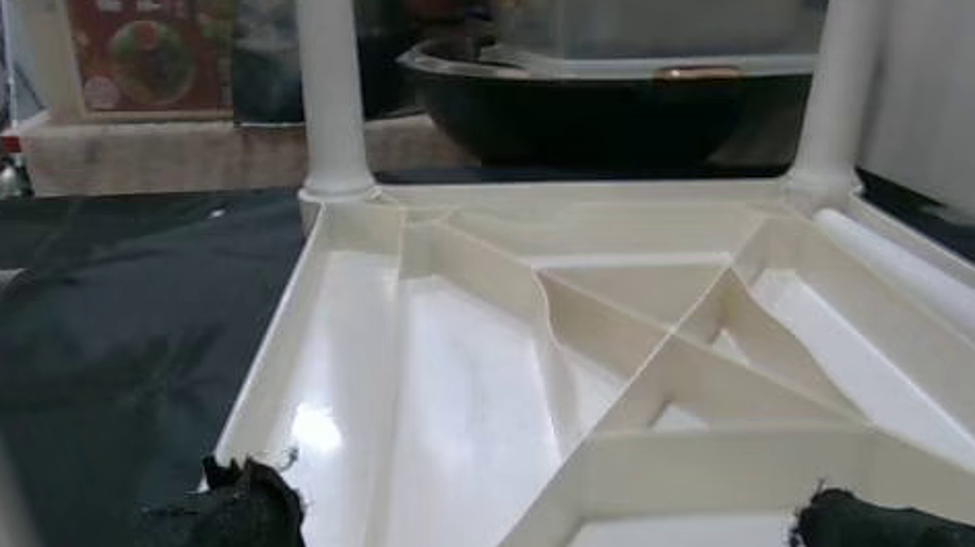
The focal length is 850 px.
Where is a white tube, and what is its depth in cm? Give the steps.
Position in the image: (821, 178)
Edge pixels: (820, 51), (875, 64)
Span in pixels = √((875 − 820)² + (64 − 51)²) = 57 px
True span ≈ 3.5 cm
Depth = focal length × true span / span in pixels = 850 × 3.5 / 57 = 52.2 cm
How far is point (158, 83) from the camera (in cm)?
91.7
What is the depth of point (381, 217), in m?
0.519
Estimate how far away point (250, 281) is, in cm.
49.8
